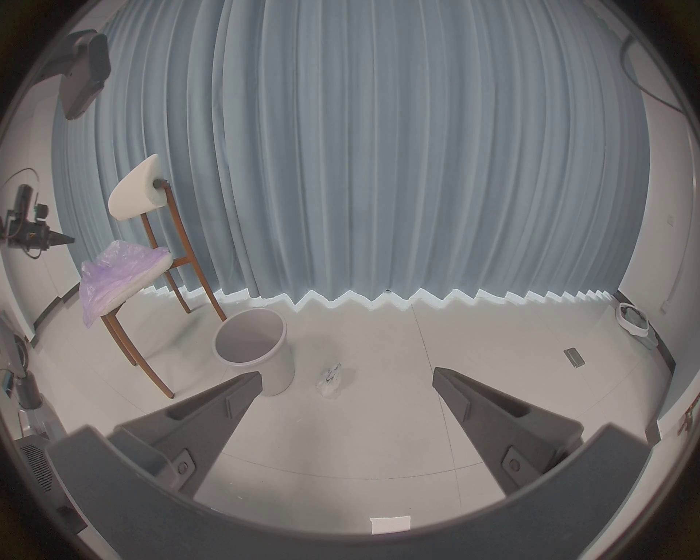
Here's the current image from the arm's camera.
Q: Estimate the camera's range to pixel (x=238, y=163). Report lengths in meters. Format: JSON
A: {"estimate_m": 0.613}
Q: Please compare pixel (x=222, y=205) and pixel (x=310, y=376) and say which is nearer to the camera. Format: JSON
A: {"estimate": "pixel (x=310, y=376)"}
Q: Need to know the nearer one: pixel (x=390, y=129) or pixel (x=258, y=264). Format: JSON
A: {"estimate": "pixel (x=390, y=129)"}
